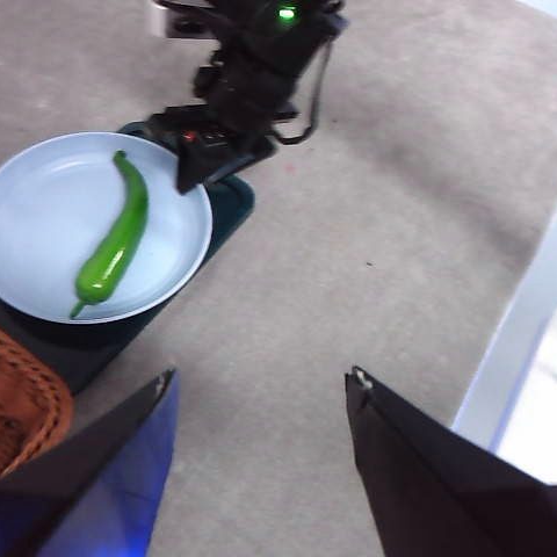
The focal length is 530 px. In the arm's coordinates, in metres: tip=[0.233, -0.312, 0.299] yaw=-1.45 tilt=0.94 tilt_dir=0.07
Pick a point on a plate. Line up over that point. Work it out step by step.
Plate: pixel (24, 219)
Going straight down, the gripper lands at: (237, 538)
Gap right in the picture ~ -0.194 m
Gap up in the picture ~ 0.251 m
Picture right, in the arm's axes = (cos(yaw), sin(yaw)) = (cos(-1.45), sin(-1.45)) = (0.121, -0.993)
Picture up, in the arm's axes = (-sin(yaw), cos(yaw)) = (0.993, 0.121)
Move = gap right * picture right + gap up * picture up = -0.194 * (0.121, -0.993) + 0.251 * (0.993, 0.121) = (0.226, 0.223) m
New position = tip + move = (0.233, -0.312) + (0.226, 0.223) = (0.459, -0.089) m
Length of the move = sqrt(0.226**2 + 0.223**2) = 0.317 m
Lined up already (within 0.02 m)? 0.317 >= 0.02, so no
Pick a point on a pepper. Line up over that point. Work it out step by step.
Pepper: pixel (114, 239)
Going straight down, the gripper lands at: (237, 538)
Gap right in the picture ~ -0.112 m
Gap up in the picture ~ 0.226 m
Picture right, in the arm's axes = (cos(yaw), sin(yaw)) = (cos(-1.45), sin(-1.45)) = (0.121, -0.993)
Picture up, in the arm's axes = (-sin(yaw), cos(yaw)) = (0.993, 0.121)
Move = gap right * picture right + gap up * picture up = -0.112 * (0.121, -0.993) + 0.226 * (0.993, 0.121) = (0.211, 0.139) m
New position = tip + move = (0.233, -0.312) + (0.211, 0.139) = (0.444, -0.173) m
Length of the move = sqrt(0.211**2 + 0.139**2) = 0.253 m
Lined up already (within 0.02 m)? 0.253 >= 0.02, so no
